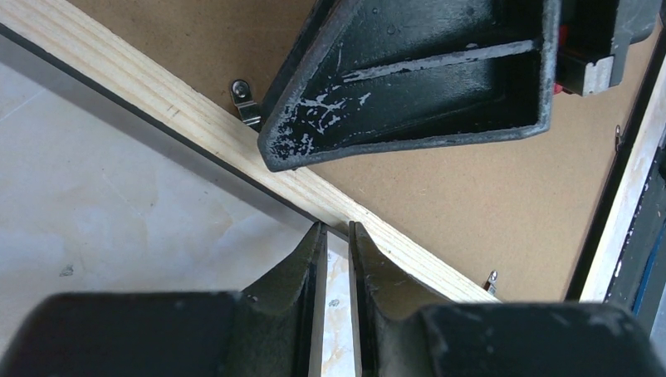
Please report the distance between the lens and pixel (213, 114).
Approximately 12 cm.
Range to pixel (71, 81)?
Approximately 11 cm.
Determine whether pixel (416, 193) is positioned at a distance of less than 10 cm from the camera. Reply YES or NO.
NO.
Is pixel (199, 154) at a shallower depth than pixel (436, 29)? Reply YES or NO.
NO.
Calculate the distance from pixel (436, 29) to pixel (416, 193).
Approximately 10 cm.
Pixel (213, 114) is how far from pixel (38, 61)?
Approximately 5 cm.
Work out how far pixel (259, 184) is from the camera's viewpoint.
Approximately 14 cm.
